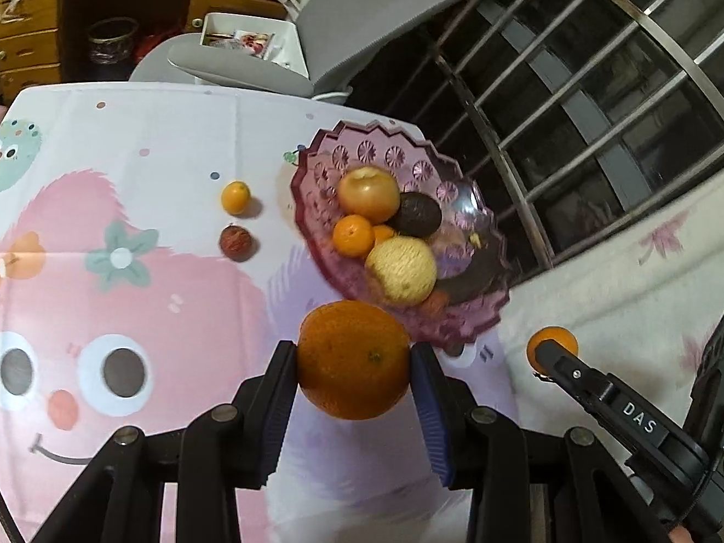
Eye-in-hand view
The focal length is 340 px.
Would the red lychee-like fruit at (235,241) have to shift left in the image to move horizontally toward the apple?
no
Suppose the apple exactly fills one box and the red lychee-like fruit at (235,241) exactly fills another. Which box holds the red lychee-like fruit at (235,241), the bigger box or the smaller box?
the smaller box
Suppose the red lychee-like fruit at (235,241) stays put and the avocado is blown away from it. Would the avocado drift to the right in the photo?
yes
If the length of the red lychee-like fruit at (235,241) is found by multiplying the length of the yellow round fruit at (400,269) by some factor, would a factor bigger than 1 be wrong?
yes
